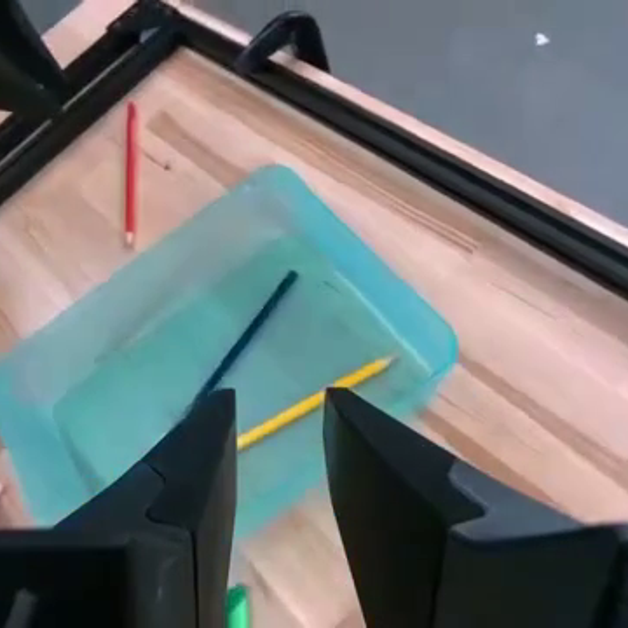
How far ahead of the fingertips, in the direction they point, is the yellow pencil @ (379, 365)? Answer in a sentence.
Answer: Along where the gripper points, the separation between its tips and the yellow pencil @ (379, 365) is 9.7 inches.
How far are the tips of the gripper jaws from the dark pencil @ (293, 276)? Answer in a sentence.
Answer: From the end effector fingertips to the dark pencil @ (293, 276) it is 12.6 inches.
Operator check: the yellow pencil @ (379, 365) left or right of TCP? Answer in a sentence.
Answer: In this image, the yellow pencil @ (379, 365) sits on the gripper's right.
